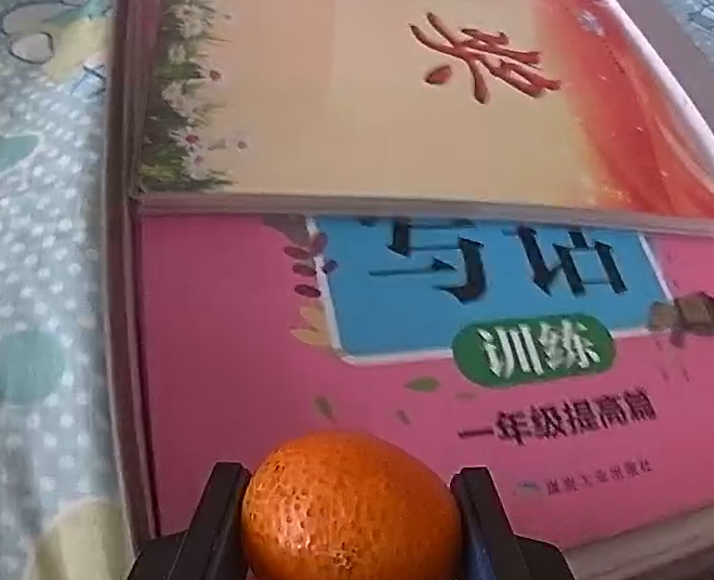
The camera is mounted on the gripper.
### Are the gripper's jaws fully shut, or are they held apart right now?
Held apart, around a fruit

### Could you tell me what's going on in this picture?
A gripper with dark jaws is holding an orange citrus fruit at the bottom of the view. Behind it are stacked books with Chinese writing on their covers, one pink and one cream and red on top of it. They rest on a pale patterned cloth with dots.

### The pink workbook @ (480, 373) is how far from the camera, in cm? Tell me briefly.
It's 17.3cm away.

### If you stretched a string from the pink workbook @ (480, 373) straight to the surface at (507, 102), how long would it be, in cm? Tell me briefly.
Looks like 10.4cm.

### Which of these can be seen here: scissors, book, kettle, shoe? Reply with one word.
Book

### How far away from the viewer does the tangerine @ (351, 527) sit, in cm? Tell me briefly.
Roughly 9.1cm from the viewpoint.

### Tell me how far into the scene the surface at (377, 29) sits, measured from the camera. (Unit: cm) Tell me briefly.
It's 23.3cm away.

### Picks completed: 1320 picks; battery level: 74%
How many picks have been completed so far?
1320 picks

